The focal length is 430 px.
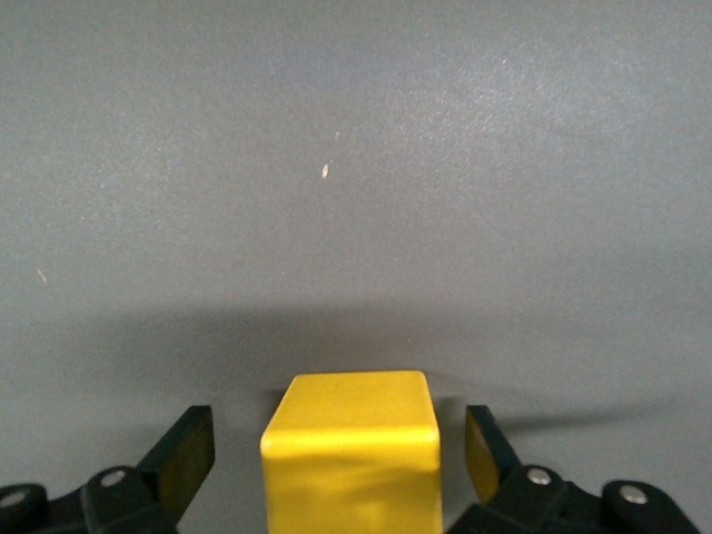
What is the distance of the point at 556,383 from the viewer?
0.534 feet

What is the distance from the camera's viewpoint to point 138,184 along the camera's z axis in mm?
160

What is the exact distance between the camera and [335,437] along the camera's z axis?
0.115 m

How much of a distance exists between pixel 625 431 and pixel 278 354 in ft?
0.448

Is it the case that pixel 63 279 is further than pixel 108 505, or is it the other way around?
pixel 63 279

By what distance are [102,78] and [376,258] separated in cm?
12.1

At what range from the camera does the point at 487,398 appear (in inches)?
6.46

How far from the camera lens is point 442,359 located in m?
0.163

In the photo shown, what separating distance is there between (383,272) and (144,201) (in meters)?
0.094

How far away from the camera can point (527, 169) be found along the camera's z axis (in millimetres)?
156

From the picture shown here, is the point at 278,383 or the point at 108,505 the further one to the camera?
the point at 278,383

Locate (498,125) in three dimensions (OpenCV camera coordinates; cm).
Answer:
(5.0, -5.2, 15.5)

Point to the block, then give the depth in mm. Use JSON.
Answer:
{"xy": [350, 445], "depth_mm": 114}

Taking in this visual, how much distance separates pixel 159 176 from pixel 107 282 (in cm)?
4.6

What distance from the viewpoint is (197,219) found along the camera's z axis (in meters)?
0.161

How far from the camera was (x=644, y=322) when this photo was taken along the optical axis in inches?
6.28

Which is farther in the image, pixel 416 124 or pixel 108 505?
pixel 416 124

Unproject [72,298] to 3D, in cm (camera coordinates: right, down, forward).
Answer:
(-11.1, 1.2, 16.6)
